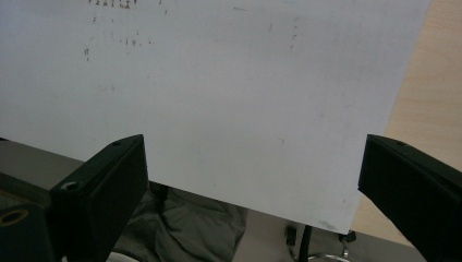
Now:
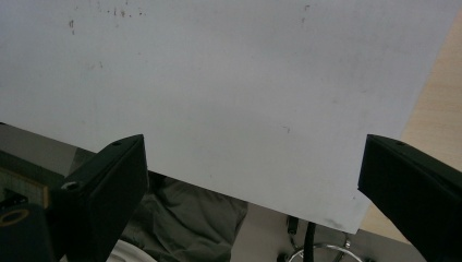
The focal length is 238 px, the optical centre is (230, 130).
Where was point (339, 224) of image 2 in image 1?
[332, 225]
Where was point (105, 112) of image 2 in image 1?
[115, 130]
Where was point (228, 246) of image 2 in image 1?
[229, 255]
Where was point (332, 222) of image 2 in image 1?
[326, 224]
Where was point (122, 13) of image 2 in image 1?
[133, 42]
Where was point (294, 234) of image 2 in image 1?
[293, 245]
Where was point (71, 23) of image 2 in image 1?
[86, 51]
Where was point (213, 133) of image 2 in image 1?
[215, 146]
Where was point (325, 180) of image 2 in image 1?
[317, 185]
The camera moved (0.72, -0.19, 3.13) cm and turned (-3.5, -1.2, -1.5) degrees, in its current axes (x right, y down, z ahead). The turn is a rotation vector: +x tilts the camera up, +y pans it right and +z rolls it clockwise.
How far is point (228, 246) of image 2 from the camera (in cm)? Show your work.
Same point in image 1: (229, 255)
Lens distortion: small
Without the rotation = (229, 255) rotated by (3.5, 1.2, 1.5) degrees = (231, 237)
Parallax in y = 237 - 246 = -9 px, too small to triangulate
Depth ≈ 47.0 cm
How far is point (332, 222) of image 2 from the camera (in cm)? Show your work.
Same point in image 1: (326, 224)
Lens distortion: small
Without the rotation = (326, 224) rotated by (3.5, 1.2, 1.5) degrees = (327, 211)
Parallax in y = 211 - 222 = -11 px
Pixels from centre = 211 - 130 = 81 px
Depth = (focal length × move down - pixels from centre × move ahead) / parallax = (238 × (-0.19) - 81 × 3.13) / (-11) = (-45.22 - 253.53) / (-11) = -298.75 / (-11) = 27.2 cm
